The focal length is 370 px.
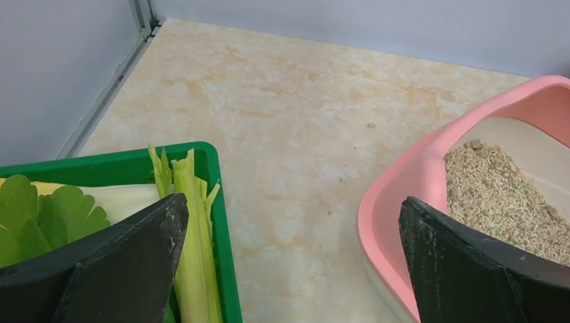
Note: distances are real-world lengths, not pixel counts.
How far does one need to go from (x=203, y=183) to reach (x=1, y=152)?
0.238 metres

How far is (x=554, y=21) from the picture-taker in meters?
0.536

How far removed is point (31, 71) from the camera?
16.52 inches

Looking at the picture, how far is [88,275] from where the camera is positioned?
0.079 metres

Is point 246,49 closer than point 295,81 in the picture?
No

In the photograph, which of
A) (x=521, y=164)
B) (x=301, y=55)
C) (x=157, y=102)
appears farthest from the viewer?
(x=301, y=55)

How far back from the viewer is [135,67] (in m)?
0.541

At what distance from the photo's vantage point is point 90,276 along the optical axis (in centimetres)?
8.0

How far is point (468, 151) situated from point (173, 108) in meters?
0.377

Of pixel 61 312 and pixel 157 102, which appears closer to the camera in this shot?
pixel 61 312

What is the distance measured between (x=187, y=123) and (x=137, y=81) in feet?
0.363

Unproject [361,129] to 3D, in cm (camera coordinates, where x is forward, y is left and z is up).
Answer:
(49.5, -10.3, 4.2)

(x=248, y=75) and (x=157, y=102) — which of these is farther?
(x=248, y=75)

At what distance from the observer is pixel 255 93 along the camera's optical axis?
1.719 ft

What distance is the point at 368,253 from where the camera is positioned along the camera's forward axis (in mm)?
301

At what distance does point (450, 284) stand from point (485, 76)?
1.902ft

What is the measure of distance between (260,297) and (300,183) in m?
0.139

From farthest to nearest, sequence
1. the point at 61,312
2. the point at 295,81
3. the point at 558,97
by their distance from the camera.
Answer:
the point at 295,81 > the point at 558,97 > the point at 61,312

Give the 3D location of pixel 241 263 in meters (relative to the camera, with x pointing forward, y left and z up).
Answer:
(0.375, 0.044, -0.104)

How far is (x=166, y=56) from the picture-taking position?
1.836ft

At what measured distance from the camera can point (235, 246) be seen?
38.5 cm

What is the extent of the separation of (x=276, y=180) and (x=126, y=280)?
0.343 meters

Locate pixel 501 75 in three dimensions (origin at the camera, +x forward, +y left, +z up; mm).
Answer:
(586, -351, 139)
